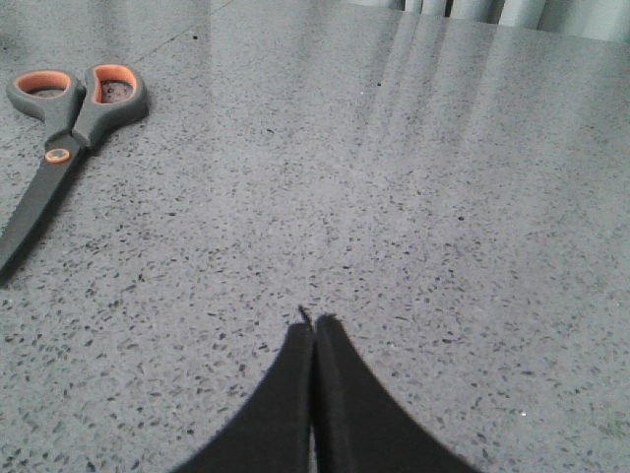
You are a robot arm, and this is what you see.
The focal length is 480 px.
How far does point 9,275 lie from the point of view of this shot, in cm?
roughly 18.4cm

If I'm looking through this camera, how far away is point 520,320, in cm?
roughly 19.0cm

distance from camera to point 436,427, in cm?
roughly 15.1cm

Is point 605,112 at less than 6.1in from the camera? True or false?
false

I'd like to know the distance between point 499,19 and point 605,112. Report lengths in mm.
roughly 277mm

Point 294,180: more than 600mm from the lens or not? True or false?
false

